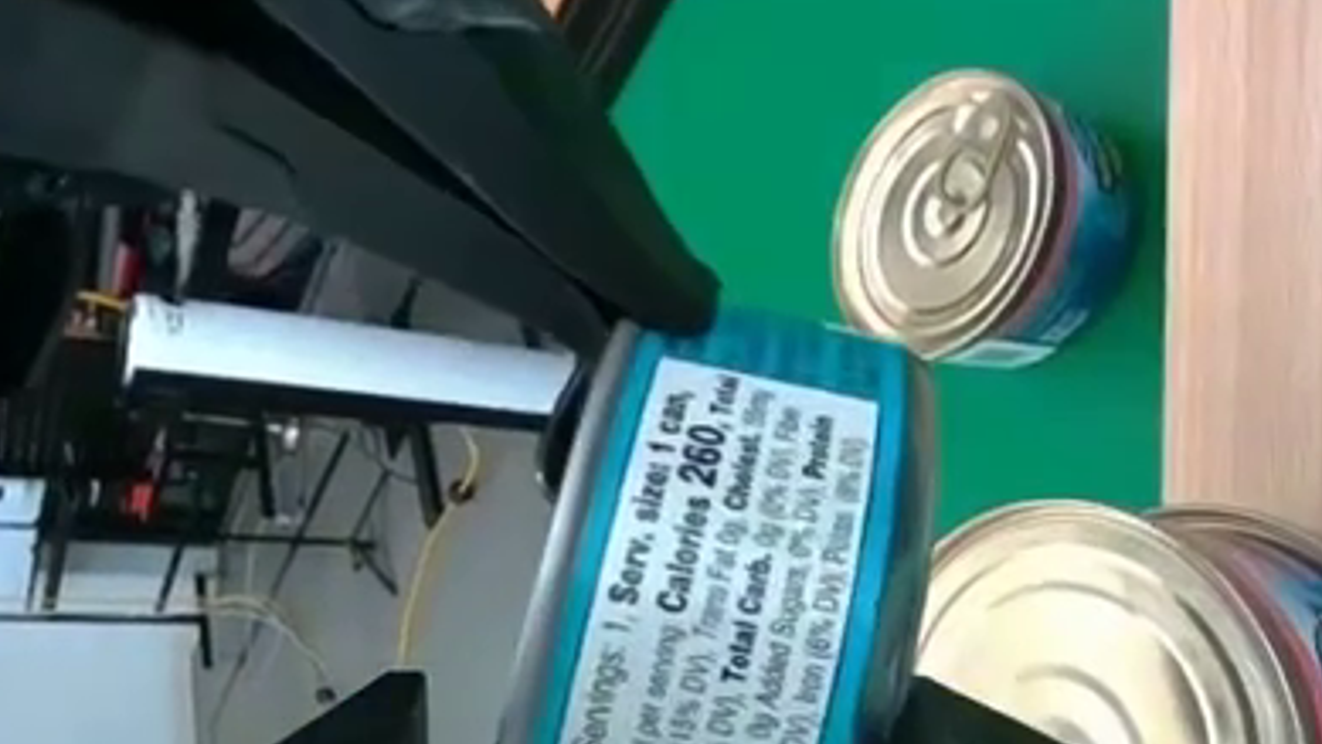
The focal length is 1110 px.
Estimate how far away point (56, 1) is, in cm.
9.5
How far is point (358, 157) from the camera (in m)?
0.10
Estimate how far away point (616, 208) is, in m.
0.10
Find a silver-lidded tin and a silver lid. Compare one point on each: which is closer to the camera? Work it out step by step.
Silver-lidded tin: pixel (708, 694), depth: about 8.3 cm
Silver lid: pixel (949, 195), depth: about 31.6 cm
Comparison: 8.3 < 31.6
Closer: silver-lidded tin
